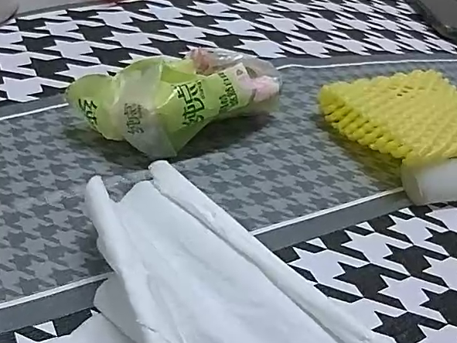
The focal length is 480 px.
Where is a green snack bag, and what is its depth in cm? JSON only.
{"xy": [155, 104], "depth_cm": 17.1}
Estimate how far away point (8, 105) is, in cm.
21.4
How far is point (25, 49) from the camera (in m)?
0.255
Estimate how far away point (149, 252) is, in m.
0.153
